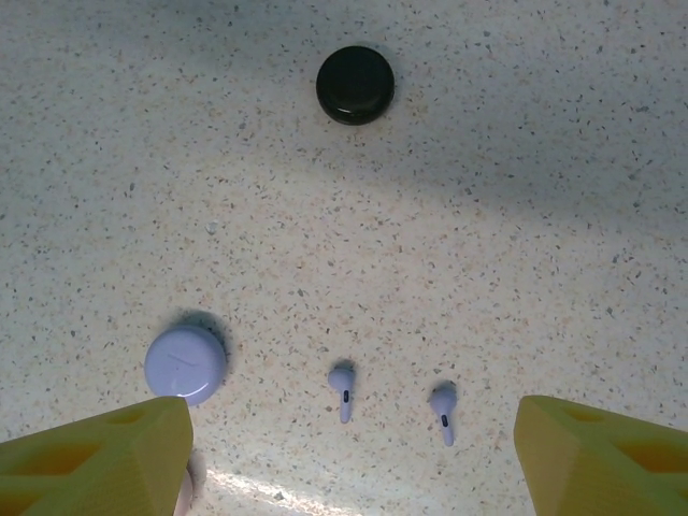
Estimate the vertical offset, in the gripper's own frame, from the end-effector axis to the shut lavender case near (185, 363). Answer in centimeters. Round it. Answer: The gripper's vertical error to the shut lavender case near (185, 363), expressed in its own frame, is 9 centimeters down.
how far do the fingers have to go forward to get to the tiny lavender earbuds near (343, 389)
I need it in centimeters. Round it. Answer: 12 centimeters.
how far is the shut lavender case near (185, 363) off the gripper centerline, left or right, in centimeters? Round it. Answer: About 10 centimeters to the left, I think.
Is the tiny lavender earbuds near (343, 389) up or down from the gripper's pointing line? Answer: In the gripper frame, pointing straight at the tiny lavender earbuds near (343, 389) requires the gripper to move down.
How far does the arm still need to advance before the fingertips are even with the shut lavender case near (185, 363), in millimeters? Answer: The shut lavender case near (185, 363) is 129 millimeters ahead.
